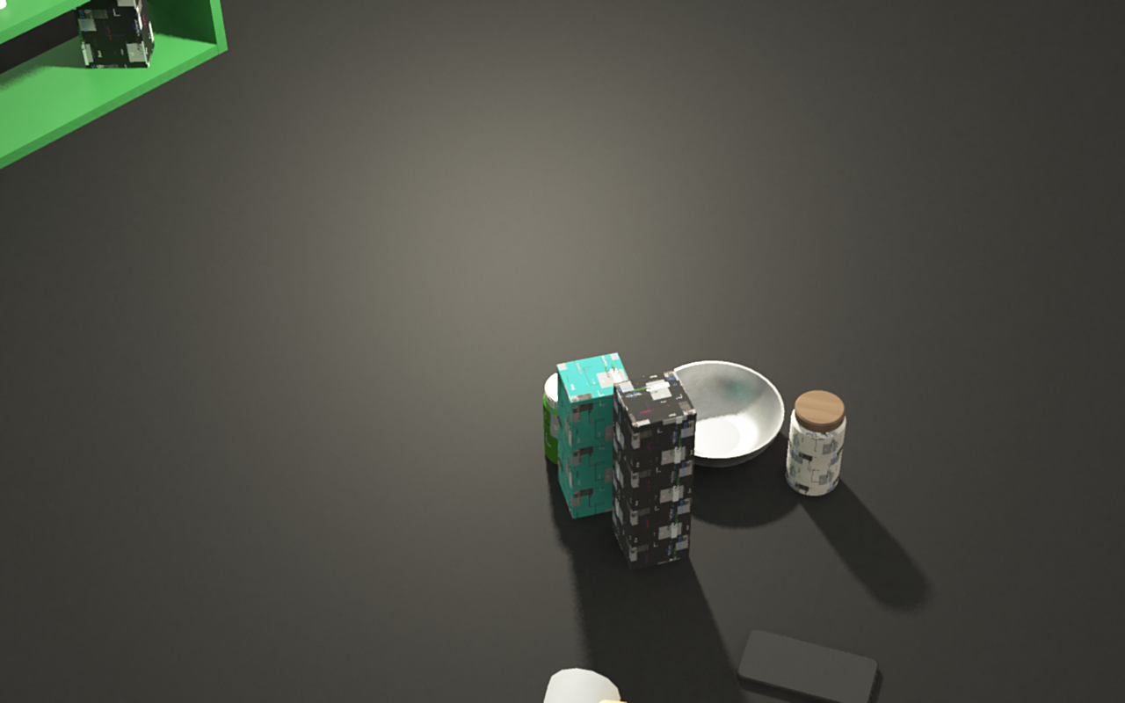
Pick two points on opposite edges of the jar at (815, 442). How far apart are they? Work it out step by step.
Real size: about 6.0 cm
Endpoints: (789, 440), (842, 446)
Size in the image = sqrt((842 - 789)^2 + (446 - 440)^2) = 53 px
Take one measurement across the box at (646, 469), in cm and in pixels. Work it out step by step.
Real size: about 9.2 cm
Endpoints: (613, 469), (693, 470)
Size in the image = sqrt((693 - 613)^2 + (470 - 469)^2) = 80 px
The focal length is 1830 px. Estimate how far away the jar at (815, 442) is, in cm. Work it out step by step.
Distance from the camera = focal length * real size / size in the image = 1830 * 6.0 / 53 = 207.2 cm
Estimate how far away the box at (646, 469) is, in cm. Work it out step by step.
Distance from the camera = focal length * real size / size in the image = 1830 * 9.2 / 80 = 210.4 cm
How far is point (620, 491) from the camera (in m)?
2.047
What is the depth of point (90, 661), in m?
1.995
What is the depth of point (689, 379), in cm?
225.5
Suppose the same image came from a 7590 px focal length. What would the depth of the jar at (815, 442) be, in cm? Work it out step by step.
Distance from the camera = focal length * real size / size in the image = 7590 * 6.0 / 53 = 859.2 cm
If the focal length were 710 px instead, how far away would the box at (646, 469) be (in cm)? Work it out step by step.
Distance from the camera = focal length * real size / size in the image = 710 * 9.2 / 80 = 81.6 cm
